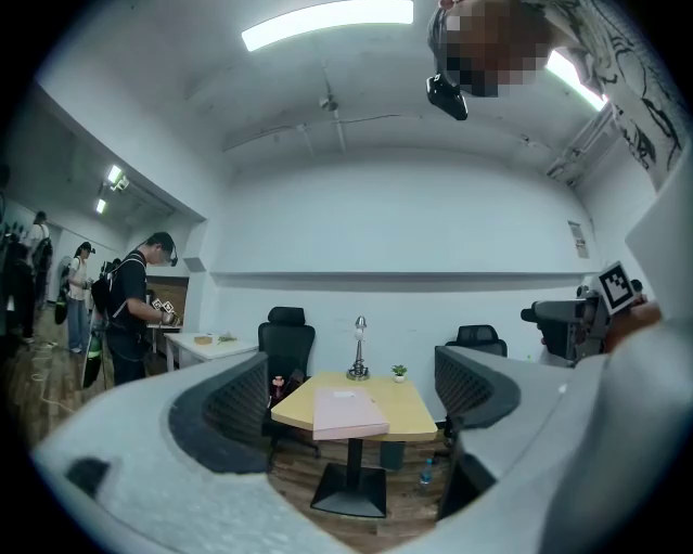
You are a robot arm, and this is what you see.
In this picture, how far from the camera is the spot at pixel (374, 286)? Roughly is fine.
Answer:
148 centimetres.
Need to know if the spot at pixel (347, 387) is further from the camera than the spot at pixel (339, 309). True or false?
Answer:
False.
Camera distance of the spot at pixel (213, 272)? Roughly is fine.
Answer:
166 centimetres.
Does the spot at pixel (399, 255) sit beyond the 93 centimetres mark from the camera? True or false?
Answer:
True.
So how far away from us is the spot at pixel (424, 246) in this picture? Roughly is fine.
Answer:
133 centimetres.
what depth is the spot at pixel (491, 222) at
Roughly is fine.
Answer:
127 centimetres.
